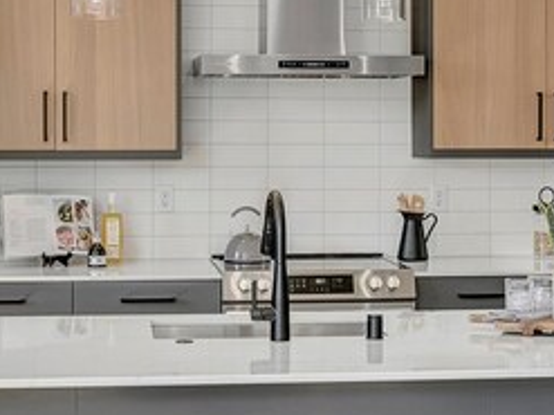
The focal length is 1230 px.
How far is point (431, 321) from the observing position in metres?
3.36

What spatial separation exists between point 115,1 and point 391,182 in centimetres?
237

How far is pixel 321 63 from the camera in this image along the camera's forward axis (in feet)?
16.0

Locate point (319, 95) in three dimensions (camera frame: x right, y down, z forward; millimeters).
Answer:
(183, -483, 5281)

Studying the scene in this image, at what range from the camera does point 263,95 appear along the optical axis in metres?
5.25

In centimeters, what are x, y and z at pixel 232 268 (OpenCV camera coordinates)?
(-17, 23, 478)

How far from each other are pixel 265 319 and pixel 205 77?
2.01m

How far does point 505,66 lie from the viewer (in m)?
5.06

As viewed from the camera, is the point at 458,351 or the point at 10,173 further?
the point at 10,173

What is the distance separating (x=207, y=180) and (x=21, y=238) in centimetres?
81

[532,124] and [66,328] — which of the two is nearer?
[66,328]

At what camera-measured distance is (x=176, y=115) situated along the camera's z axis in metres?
4.92

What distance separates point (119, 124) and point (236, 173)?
598 millimetres

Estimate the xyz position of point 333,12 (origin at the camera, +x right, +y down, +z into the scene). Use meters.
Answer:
(0.23, -0.80, 5.01)

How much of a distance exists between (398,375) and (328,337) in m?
0.57

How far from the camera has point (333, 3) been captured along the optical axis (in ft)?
16.5

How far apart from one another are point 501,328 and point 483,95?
205cm

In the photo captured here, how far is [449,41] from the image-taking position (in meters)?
5.03

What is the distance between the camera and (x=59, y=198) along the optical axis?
508cm

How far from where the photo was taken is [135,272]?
4.75 meters

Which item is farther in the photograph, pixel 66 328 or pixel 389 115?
pixel 389 115
